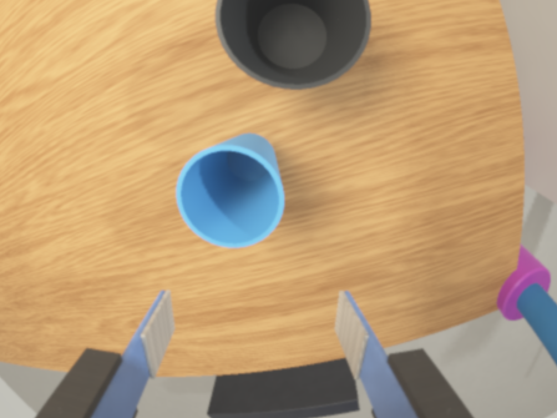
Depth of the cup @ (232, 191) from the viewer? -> 252 mm
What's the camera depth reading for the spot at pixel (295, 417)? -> 1122 mm
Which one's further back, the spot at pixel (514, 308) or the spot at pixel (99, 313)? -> the spot at pixel (99, 313)
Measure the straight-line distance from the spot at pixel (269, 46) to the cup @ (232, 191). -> 126 mm
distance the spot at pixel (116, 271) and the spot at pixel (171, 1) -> 307 mm
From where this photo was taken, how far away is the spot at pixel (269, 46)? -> 230 mm
